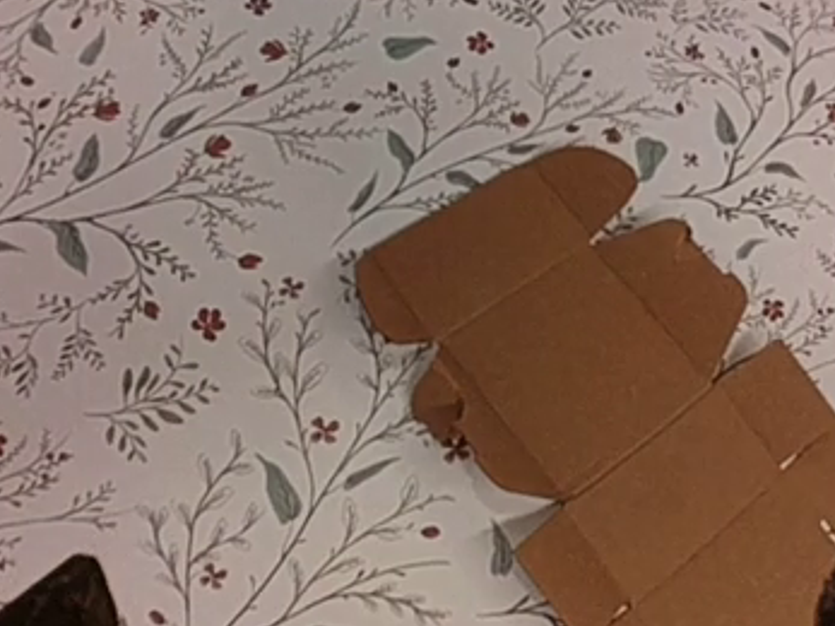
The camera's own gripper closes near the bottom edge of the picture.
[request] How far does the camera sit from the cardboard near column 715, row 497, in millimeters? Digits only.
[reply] 373
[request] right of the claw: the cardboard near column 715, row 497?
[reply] Yes.
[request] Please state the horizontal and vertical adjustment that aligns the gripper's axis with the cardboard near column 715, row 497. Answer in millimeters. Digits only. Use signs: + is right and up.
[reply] [123, -205]
